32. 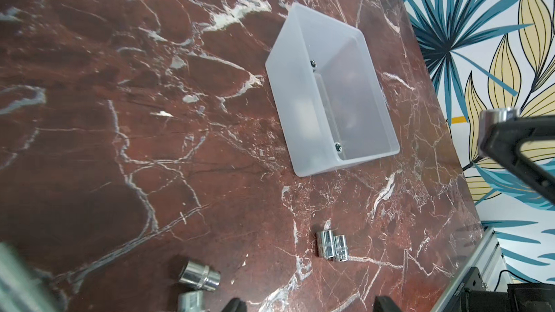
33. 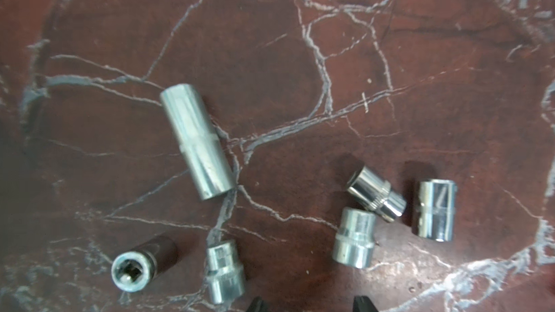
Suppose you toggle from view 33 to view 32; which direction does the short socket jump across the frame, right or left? left
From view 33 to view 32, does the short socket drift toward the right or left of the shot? left
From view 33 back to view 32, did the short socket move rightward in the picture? no
